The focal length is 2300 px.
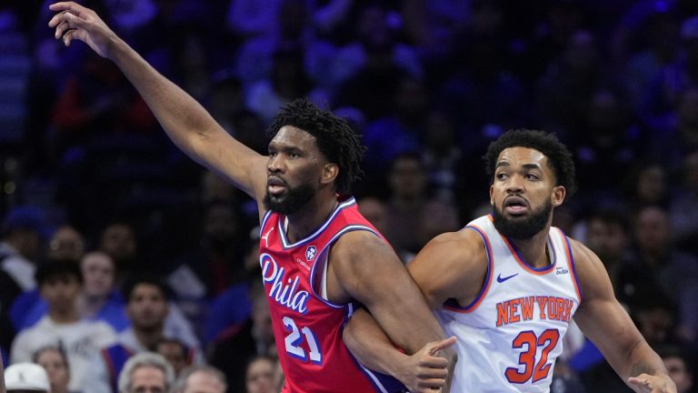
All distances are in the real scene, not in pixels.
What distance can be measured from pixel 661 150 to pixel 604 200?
0.81m

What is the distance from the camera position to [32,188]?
726 inches

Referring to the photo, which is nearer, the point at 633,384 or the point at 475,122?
the point at 633,384

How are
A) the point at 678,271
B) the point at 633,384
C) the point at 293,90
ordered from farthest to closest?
1. the point at 293,90
2. the point at 678,271
3. the point at 633,384

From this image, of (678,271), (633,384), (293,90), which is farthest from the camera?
(293,90)

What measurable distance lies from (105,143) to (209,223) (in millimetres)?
1700

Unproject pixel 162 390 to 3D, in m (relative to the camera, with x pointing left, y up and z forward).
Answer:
(1.06, -1.10, 13.03)

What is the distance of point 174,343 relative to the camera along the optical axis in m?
14.5

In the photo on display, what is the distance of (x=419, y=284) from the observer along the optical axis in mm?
8656

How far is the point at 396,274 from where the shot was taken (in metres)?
8.36

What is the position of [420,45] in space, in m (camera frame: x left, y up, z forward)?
(-0.64, 1.36, 20.70)

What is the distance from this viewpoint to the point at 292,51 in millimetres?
19211

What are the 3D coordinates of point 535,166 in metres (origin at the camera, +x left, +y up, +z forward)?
(-0.73, 0.12, 9.05)

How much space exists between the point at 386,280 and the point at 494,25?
470 inches

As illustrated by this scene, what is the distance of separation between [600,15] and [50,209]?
5535 millimetres

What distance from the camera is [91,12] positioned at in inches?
384

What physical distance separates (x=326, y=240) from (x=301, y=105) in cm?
62

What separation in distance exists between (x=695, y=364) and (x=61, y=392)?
156 inches

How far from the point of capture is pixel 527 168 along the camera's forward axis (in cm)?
903

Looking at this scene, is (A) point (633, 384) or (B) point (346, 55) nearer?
(A) point (633, 384)

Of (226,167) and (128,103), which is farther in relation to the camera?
(128,103)

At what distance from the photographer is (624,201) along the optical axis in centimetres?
1722

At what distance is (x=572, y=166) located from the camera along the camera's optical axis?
9328 mm
